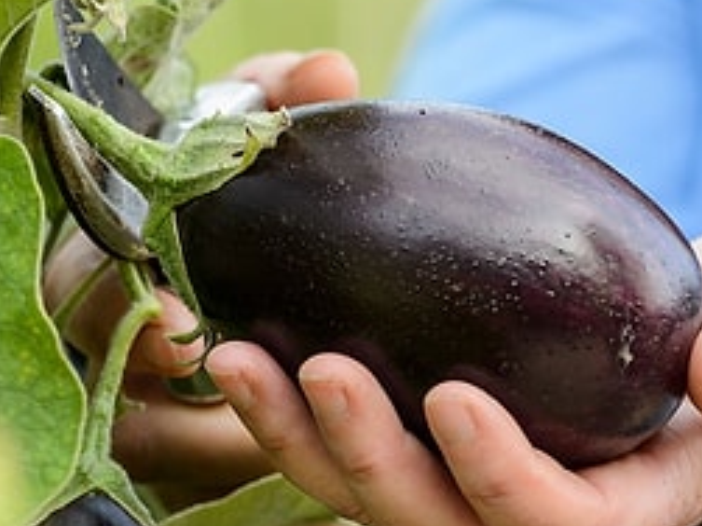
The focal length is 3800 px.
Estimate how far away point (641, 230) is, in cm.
104.0
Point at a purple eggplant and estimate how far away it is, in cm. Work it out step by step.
Location: (457, 269)
Opposite edges: (188, 202), (692, 337)
Size in pixels = √((692 - 188)² + (337 - 202)²) = 522 px
Real size ≈ 14.1 cm
Depth = focal length × real size / size in pixels = 3800 × 14.1 / 522 = 102.6 cm
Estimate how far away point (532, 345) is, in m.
1.02
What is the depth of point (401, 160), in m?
1.02
